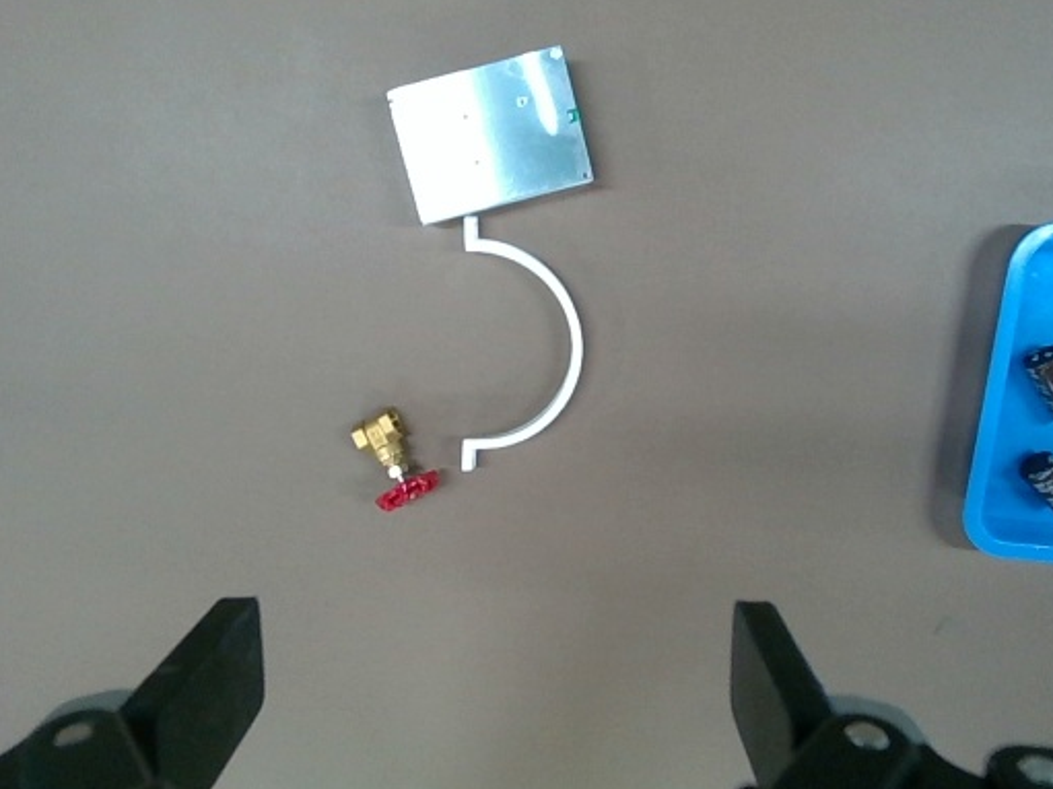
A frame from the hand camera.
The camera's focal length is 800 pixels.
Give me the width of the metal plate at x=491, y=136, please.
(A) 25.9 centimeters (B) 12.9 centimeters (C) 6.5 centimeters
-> B
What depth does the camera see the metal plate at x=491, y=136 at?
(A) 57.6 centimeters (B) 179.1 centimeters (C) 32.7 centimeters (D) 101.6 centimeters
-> A
